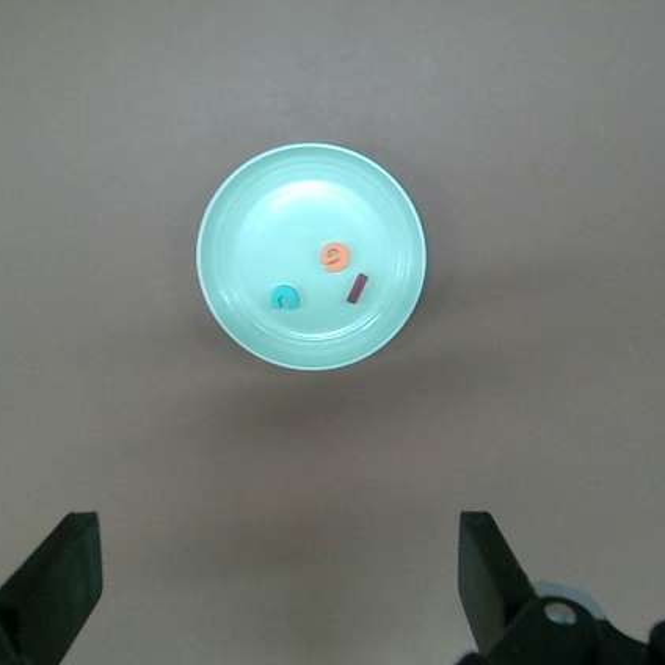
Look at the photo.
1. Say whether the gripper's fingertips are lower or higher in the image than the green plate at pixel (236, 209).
lower
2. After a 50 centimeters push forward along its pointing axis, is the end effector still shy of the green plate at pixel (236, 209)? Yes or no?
no
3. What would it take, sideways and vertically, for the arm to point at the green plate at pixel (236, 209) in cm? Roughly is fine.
6 to the left / 10 up
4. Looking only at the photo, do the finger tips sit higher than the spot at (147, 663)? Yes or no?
yes
